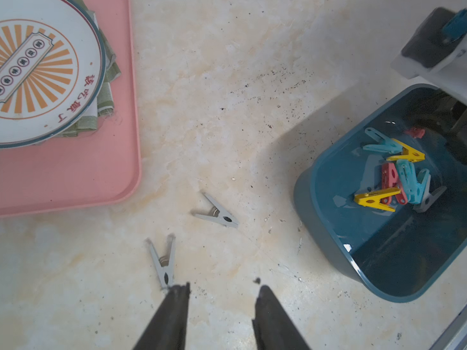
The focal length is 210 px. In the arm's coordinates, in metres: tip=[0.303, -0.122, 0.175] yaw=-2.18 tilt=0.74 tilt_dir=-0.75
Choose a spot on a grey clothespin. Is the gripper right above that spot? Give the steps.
Grey clothespin: pixel (220, 216)
Where the gripper would land: (195, 252)
Gap right in the image ≈ 0.028 m
Gap up in the image ≈ 0.038 m
Image right, in the arm's axes = (cos(yaw), sin(yaw)) = (cos(-2.18), sin(-2.18)) = (-0.572, -0.820)
Image up, in the arm's axes = (-sin(yaw), cos(yaw)) = (0.820, -0.572)
Move = gap right × image right + gap up × image up = 0.028 × (-0.572, -0.820) + 0.038 × (0.820, -0.572) = (0.015, -0.045) m
Goal = tip + move = (0.303, -0.122) + (0.015, -0.045) = (0.318, -0.167) m
Distance to move = √(0.015² + (-0.045)²) = 0.047 m
Lined up (within 0.02 m)? 0.047 ≥ 0.02, so no
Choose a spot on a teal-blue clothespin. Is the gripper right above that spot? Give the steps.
Teal-blue clothespin: pixel (388, 146)
Where the gripper would land: (195, 252)
Gap right in the image ≈ 0.269 m
Gap up in the image ≈ 0.130 m
Image right, in the arm's axes = (cos(yaw), sin(yaw)) = (cos(-2.18), sin(-2.18)) = (-0.572, -0.820)
Image up, in the arm's axes = (-sin(yaw), cos(yaw)) = (0.820, -0.572)
Move = gap right × image right + gap up × image up = 0.269 × (-0.572, -0.820) + 0.130 × (0.820, -0.572) = (-0.047, -0.295) m
Goal = tip + move = (0.303, -0.122) + (-0.047, -0.295) = (0.256, -0.417) m
Distance to move = √((-0.047)² + (-0.295)²) = 0.299 m
Lined up (within 0.02 m)? 0.299 ≥ 0.02, so no
